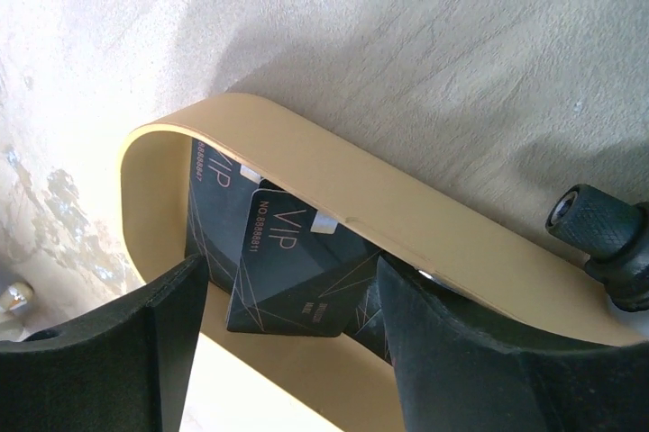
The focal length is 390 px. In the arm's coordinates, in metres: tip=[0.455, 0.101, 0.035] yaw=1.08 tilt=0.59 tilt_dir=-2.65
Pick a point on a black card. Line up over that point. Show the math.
Black card: at (306, 269)
Going straight down, the gripper lands at: (296, 257)
Error right in the picture ≈ 0.002 m
Error up in the picture ≈ -0.007 m
Picture right, in the arm's axes = (cos(yaw), sin(yaw)) = (cos(1.08), sin(1.08)) = (0.471, 0.882)
Picture up, in the arm's axes = (-sin(yaw), cos(yaw)) = (-0.882, 0.471)
Move = error right · picture right + error up · picture up = 0.002 · (0.471, 0.882) + (-0.007) · (-0.882, 0.471) = (0.007, -0.002) m
Goal = tip + move = (0.455, 0.101) + (0.007, -0.002) = (0.462, 0.099) m
Length of the move = √(0.007² + (-0.002)²) = 0.007 m
Already lined up (within 0.02 m)? 0.007 < 0.02, so yes
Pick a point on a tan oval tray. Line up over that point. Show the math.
Tan oval tray: at (420, 225)
Going straight down, the gripper lands at: (296, 257)
Error right in the picture ≈ 0.045 m
Error up in the picture ≈ 0.035 m
Picture right, in the arm's axes = (cos(yaw), sin(yaw)) = (cos(1.08), sin(1.08)) = (0.471, 0.882)
Picture up, in the arm's axes = (-sin(yaw), cos(yaw)) = (-0.882, 0.471)
Move = error right · picture right + error up · picture up = 0.045 · (0.471, 0.882) + 0.035 · (-0.882, 0.471) = (-0.010, 0.056) m
Goal = tip + move = (0.455, 0.101) + (-0.010, 0.056) = (0.445, 0.157) m
Length of the move = √((-0.010)² + 0.056²) = 0.057 m
Already lined up (within 0.02 m)? 0.057 ≥ 0.02, so no
